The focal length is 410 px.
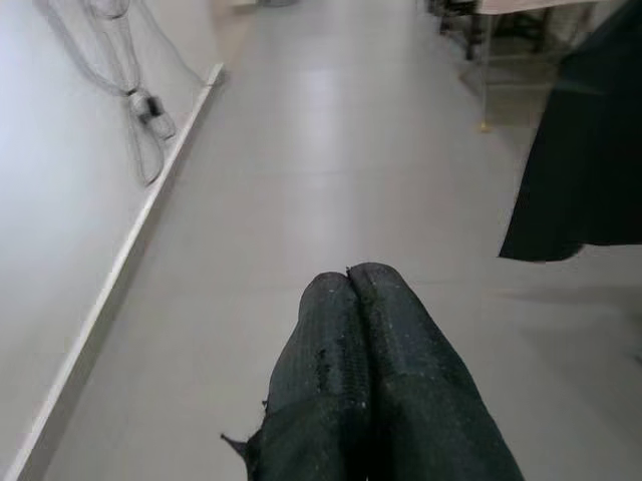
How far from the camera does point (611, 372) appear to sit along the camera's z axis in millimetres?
871

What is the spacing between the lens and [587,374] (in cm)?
87.1

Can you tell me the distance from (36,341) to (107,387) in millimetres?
188

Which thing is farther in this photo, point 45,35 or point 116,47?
point 116,47

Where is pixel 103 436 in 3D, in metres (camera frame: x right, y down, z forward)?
(-0.462, 0.410, 0.848)

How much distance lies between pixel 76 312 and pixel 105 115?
50.3 centimetres

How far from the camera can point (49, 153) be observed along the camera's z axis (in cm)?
85.3

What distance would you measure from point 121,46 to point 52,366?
0.85 m

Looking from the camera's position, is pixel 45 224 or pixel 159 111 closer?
pixel 45 224

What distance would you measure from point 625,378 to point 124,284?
1.21 m

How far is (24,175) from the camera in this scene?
0.79 m

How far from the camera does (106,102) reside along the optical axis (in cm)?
106.5

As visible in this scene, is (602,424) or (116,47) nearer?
(602,424)

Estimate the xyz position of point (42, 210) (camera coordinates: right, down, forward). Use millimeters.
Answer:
(-578, -58, 832)

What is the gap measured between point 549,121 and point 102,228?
1025 mm

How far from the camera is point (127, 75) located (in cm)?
116.9

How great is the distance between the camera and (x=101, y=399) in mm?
903

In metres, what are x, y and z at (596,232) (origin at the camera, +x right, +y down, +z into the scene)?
(0.537, -0.013, 0.816)

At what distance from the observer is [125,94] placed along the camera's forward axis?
1.15m

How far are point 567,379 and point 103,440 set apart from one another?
974 millimetres

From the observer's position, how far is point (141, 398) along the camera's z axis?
35.45 inches
